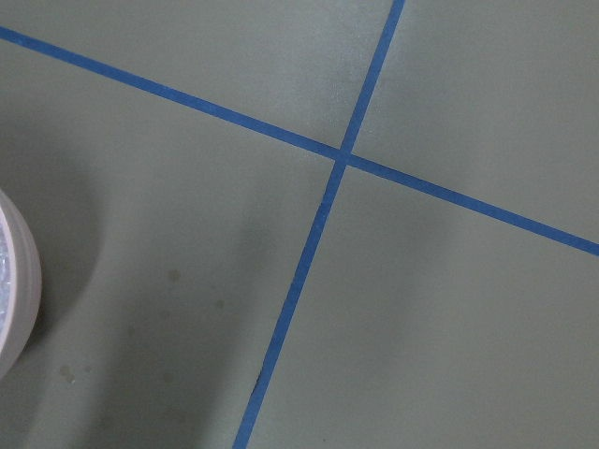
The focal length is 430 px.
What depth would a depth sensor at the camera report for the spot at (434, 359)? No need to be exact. 35 centimeters
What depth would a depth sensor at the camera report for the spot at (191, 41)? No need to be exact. 37 centimeters
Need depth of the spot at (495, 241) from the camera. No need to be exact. 37 centimeters
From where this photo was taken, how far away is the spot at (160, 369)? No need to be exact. 34 centimeters
